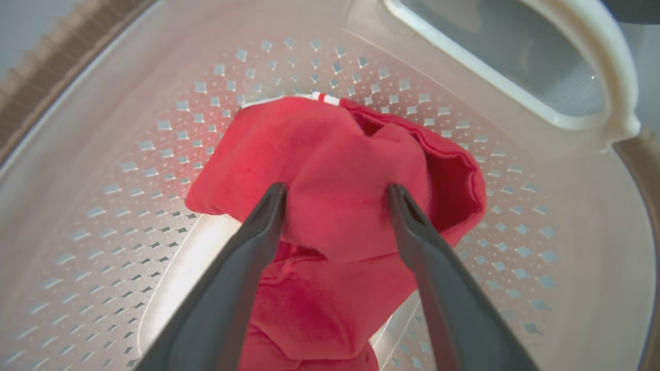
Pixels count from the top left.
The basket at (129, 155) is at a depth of 120 millimetres.
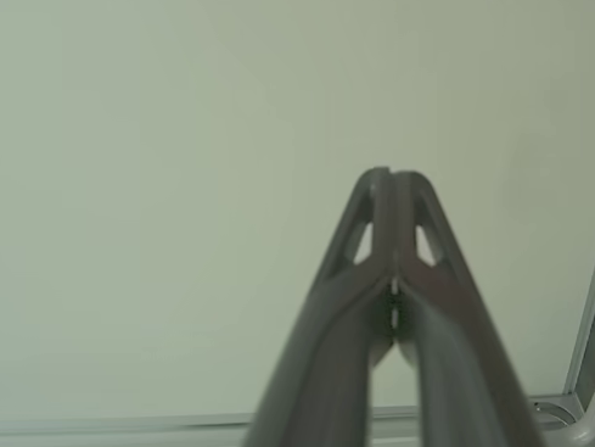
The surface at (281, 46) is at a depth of 706 millimetres.
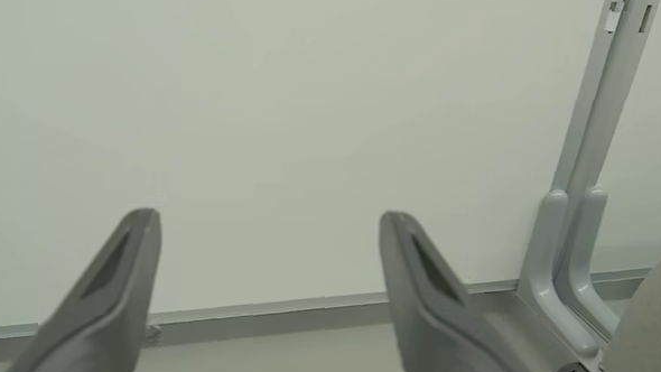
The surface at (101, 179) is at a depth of 606 millimetres.
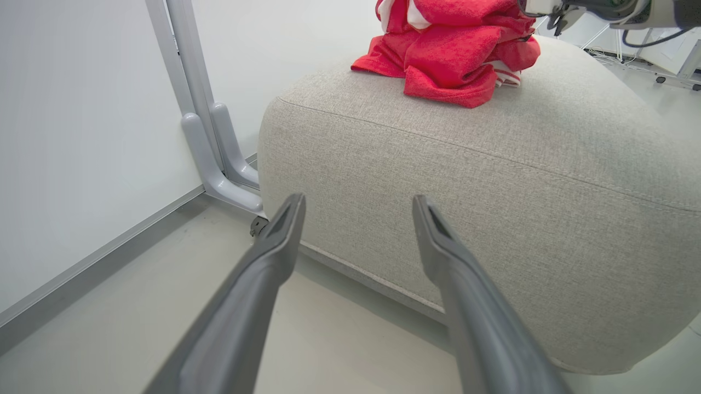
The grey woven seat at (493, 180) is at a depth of 247 millimetres.
